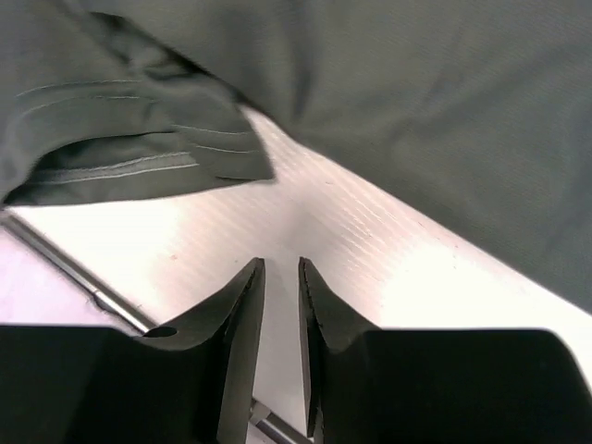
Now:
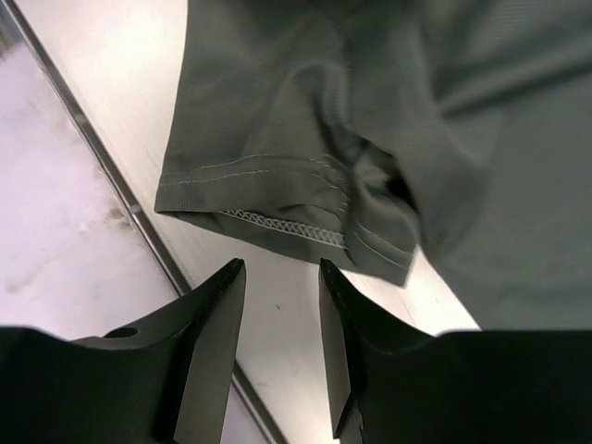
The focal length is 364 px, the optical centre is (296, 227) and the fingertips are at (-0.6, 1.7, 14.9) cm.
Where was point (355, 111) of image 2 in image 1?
out of view
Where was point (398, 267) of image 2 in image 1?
[253, 155]
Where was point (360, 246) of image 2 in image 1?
[202, 153]
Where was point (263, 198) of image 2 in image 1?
[94, 143]
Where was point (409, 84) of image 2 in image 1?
out of view
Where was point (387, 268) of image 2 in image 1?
[244, 163]
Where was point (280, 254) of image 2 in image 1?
[147, 199]
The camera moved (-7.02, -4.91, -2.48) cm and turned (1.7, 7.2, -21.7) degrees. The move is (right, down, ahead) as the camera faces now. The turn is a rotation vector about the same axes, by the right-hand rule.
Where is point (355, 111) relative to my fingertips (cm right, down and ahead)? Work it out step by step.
Match in image 1: out of view, so can't triangulate
Depth by eye ≈ 14.3 cm
Right of the camera = (x - centre x) · depth / focal length = (355 - 296) · 14.3 / 364 = 2.3 cm
Down from the camera = (y - centre y) · depth / focal length = (111 - 227) · 14.3 / 364 = -4.6 cm
Offset = (right, down, depth) - fingertips = (2.3, -4.6, 14.3) - (-0.6, 1.7, 14.9) = (2.9, -6.3, -0.6) cm
If I closed now, would that point be between the fingertips? no
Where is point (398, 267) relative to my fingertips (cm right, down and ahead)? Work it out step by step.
Match in image 1: (253, 155)
Lens distortion: small
With the camera's turn undone = (253, 155) rotated by (-1.7, -7.2, 21.7) degrees = (236, 145)
Parallax in x = 236 - 398 = -162 px
Pixels from centre = 236 - 296 = -60 px
Depth = (focal length · move right - pixels from centre · move ahead) / parallax = (364 · (-7.02) - (-60) · (-2.48)) / (-162) = (-2555.28 - 148.8) / (-162) = -2704.08 / (-162) = 16.7 cm
Right of the camera = (x - centre x) · depth / focal length = (398 - 296) · 16.7 / 364 = 4.7 cm
Down from the camera = (y - centre y) · depth / focal length = (267 - 227) · 16.7 / 364 = 1.8 cm
Offset = (right, down, depth) - fingertips = (4.7, 1.8, 16.7) - (-0.6, 1.7, 14.9) = (5.3, 0.1, 1.8) cm
If I closed now, would that point be between the fingertips? no
